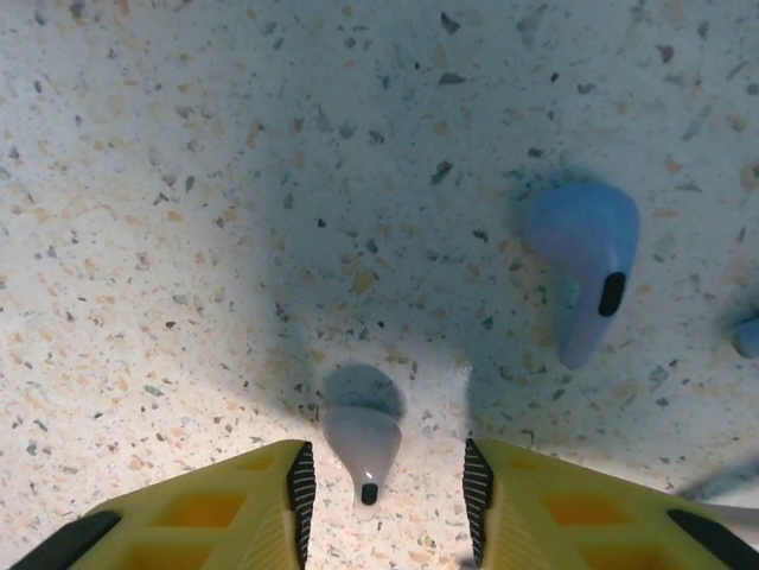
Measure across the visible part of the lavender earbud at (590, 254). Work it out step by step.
Physical span ≈ 2.2 cm
Endpoints: (569, 182), (610, 324)
Span in the image = √((610 - 569)² + (324 - 182)²) = 148 px
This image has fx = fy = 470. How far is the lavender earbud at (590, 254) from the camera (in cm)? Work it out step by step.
Distance = focal length · physical span / span in the image = 470 · 2.2 / 148 = 7.0 cm
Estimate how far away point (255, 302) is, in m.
0.093
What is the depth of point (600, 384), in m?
0.088
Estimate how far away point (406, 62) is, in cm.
7.1
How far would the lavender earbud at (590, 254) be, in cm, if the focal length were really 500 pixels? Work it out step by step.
Distance = focal length · physical span / span in the image = 500 · 2.2 / 148 = 7.4 cm
